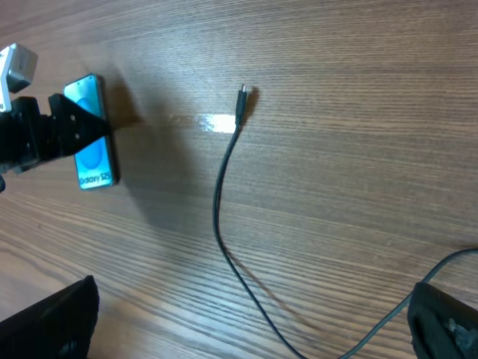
Give me the depth of the phone at column 83, row 91. Answer in cm. Don't use digits. -> forty-two centimetres
For the next grasp on the phone at column 83, row 91, shift left or shift right? -> left
